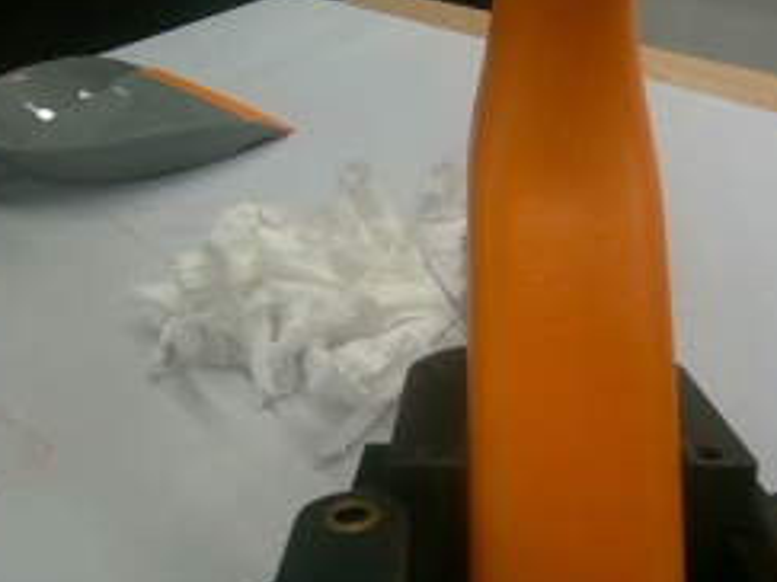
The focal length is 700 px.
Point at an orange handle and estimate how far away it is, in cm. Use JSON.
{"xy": [577, 487], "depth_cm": 6.9}
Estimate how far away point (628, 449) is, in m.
0.069
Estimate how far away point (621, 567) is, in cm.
6.7
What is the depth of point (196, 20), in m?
0.614
